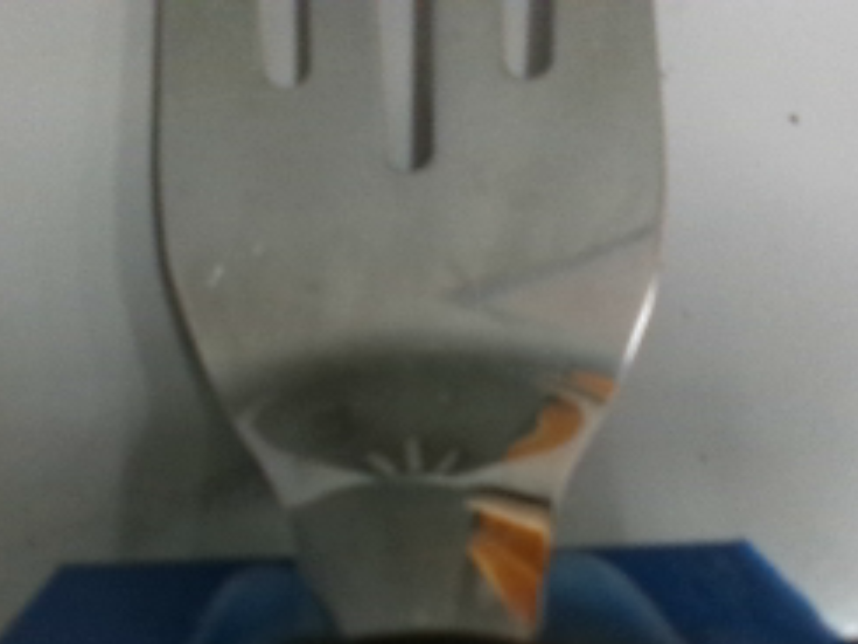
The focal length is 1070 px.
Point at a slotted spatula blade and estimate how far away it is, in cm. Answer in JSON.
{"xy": [404, 246], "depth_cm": 8.6}
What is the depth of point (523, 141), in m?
0.09
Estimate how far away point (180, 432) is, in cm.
8.9
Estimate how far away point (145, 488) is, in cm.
8.8
